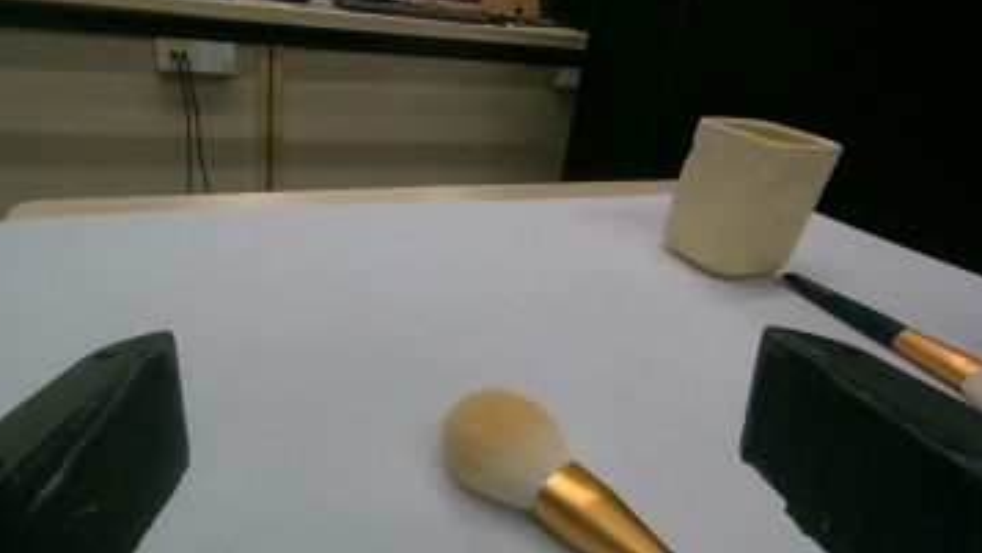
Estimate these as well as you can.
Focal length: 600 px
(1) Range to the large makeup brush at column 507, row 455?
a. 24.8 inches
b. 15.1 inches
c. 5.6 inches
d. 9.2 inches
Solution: d.
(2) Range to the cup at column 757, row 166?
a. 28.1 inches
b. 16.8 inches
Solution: b.
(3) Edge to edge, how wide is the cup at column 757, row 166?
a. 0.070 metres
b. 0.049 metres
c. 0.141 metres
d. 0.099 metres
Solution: d.
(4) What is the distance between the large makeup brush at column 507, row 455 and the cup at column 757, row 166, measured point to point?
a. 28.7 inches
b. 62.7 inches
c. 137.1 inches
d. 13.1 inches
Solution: d.
